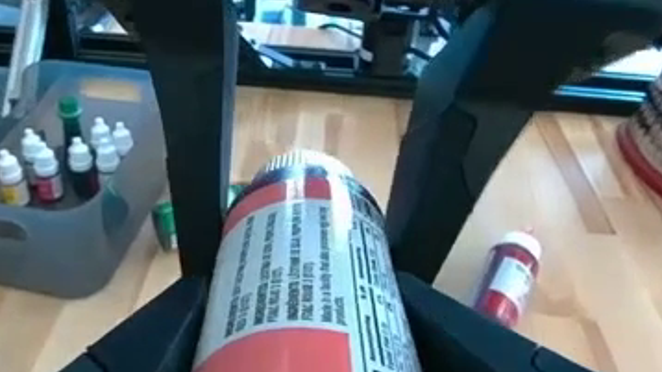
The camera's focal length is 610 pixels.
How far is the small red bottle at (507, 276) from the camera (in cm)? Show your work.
True size ≈ 3.0 cm
Edges: (485, 269), (532, 285)
Apparent size = √((532 - 485)² + (285 - 269)²) = 50 px
Distance from the camera = focal length · true size / apparent size = 610 · 3.0 / 50 = 36.6 cm
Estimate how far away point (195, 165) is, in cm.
11.8
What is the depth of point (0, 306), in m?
0.405
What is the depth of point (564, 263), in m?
0.442
